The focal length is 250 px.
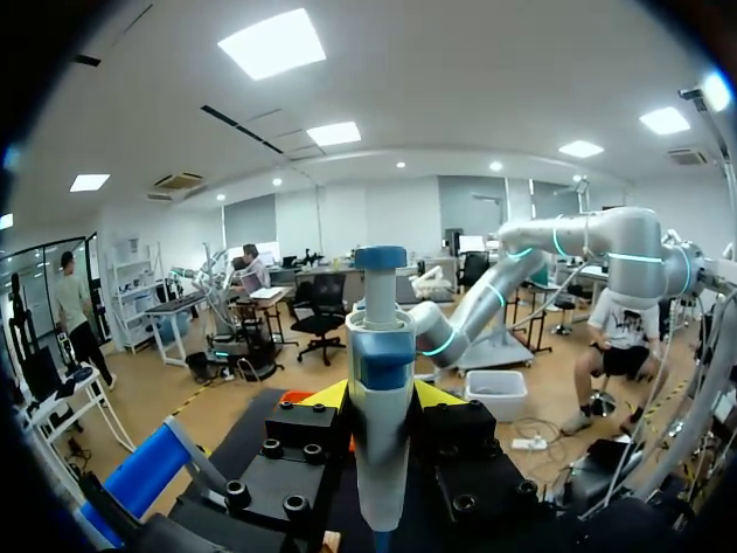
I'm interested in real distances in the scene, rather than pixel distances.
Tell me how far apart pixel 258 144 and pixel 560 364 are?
14.183 feet

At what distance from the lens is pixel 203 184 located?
11.669ft

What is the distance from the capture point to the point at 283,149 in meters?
3.038

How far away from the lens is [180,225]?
13.838ft

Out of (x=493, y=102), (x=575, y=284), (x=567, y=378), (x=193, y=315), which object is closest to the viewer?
(x=567, y=378)

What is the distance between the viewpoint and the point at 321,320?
265.8 cm

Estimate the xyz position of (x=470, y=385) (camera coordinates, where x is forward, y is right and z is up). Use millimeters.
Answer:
(1560, 729, -779)

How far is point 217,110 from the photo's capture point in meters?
1.585

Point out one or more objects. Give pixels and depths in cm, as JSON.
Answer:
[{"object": "pipette", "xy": [379, 465], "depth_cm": 8.0}]

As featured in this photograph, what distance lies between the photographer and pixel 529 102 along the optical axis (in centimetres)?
168.5

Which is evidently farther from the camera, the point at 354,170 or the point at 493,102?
the point at 354,170

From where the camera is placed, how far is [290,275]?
4913 millimetres

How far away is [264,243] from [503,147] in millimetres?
5281

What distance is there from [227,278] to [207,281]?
0.430m

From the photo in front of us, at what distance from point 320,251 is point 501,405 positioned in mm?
4707

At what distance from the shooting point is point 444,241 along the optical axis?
5164 millimetres

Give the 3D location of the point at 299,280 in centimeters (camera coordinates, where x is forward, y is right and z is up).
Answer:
(398.7, -113.4, -5.2)

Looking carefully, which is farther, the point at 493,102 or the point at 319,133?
the point at 319,133
